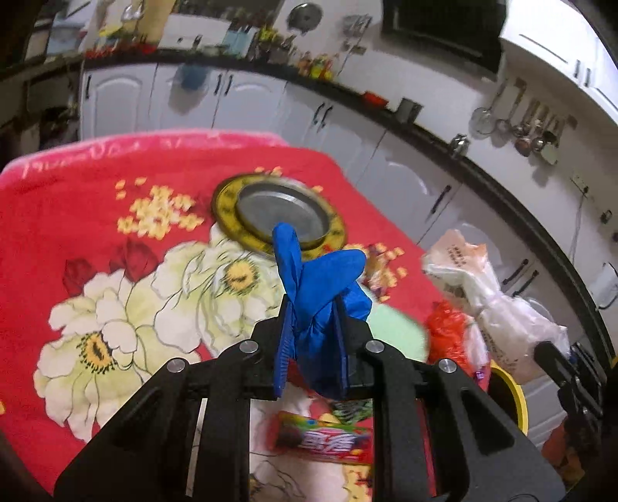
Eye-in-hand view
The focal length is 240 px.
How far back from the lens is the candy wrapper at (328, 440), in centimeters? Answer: Estimated at 13.0 cm.
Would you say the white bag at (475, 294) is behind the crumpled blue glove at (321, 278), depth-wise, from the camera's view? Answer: Yes
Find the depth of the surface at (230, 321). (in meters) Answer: Close to 0.193 m.
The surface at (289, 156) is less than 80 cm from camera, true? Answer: Yes
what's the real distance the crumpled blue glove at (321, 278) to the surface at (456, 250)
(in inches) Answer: The distance is about 5.8 in.
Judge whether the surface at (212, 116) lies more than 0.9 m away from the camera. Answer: Yes
